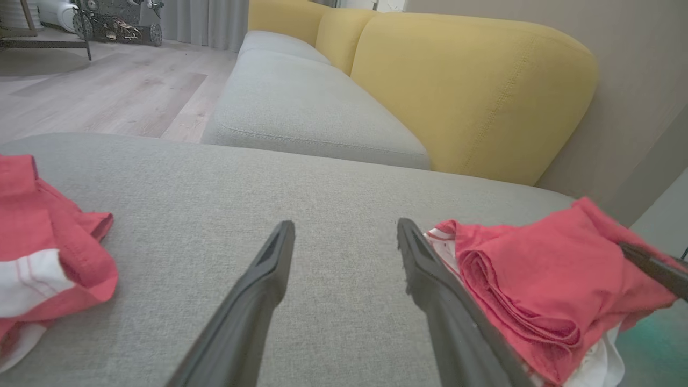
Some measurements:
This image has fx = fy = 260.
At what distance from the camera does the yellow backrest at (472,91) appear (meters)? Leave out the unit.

0.633

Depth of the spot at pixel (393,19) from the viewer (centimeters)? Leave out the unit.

110.5

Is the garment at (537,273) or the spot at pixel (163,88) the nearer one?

garment at (537,273)

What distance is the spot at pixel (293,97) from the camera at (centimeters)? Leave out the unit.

68.9

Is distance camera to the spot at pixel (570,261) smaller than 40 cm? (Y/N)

Y

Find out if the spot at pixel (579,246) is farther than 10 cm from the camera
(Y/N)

Y

